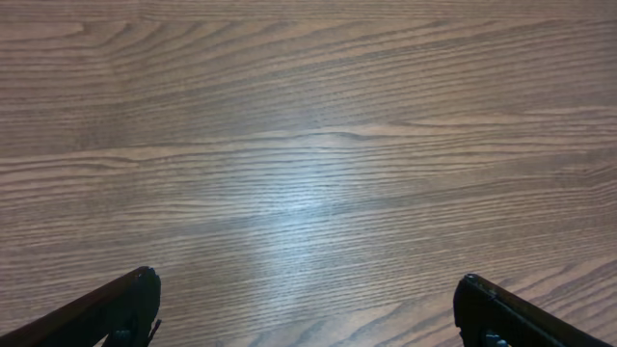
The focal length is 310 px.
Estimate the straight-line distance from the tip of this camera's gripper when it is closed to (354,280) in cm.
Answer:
18.2

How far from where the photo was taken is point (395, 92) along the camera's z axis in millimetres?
320

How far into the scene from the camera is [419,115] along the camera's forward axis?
1.043 ft

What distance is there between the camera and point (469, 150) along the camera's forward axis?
31.8cm

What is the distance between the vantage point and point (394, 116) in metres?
0.312

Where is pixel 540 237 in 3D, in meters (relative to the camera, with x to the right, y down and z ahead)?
(0.229, 0.063, 0.307)

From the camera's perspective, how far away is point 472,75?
0.345 metres

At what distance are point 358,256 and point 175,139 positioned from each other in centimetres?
18.5

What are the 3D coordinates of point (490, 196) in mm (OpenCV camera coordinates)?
(179, 22, 309)

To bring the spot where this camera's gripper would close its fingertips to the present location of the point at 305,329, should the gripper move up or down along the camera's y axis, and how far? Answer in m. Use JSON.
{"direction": "down", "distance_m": 0.089}

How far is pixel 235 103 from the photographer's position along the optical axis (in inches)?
11.20

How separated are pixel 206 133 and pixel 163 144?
3.6 centimetres

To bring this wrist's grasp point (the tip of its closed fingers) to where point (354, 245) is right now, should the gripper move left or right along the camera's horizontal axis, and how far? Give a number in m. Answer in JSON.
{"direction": "right", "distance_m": 0.040}

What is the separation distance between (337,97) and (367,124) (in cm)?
3.9

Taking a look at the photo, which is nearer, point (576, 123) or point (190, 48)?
point (190, 48)

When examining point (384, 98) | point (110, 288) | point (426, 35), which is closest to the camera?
point (110, 288)

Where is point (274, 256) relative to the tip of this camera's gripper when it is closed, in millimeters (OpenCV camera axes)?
(-28, 34, 161)

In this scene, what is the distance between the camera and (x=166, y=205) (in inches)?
9.88

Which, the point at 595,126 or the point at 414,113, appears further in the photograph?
the point at 595,126

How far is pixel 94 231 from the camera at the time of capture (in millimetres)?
237

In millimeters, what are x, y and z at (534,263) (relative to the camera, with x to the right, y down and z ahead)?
(217, 86, 299)

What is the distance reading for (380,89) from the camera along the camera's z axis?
317 millimetres

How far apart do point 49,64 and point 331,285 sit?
0.992 ft

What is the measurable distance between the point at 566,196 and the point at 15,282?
0.493 meters

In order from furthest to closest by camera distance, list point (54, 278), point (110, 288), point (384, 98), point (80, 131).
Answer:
point (384, 98) → point (80, 131) → point (54, 278) → point (110, 288)

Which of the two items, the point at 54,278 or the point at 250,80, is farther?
the point at 250,80

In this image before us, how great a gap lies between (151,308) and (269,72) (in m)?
0.249
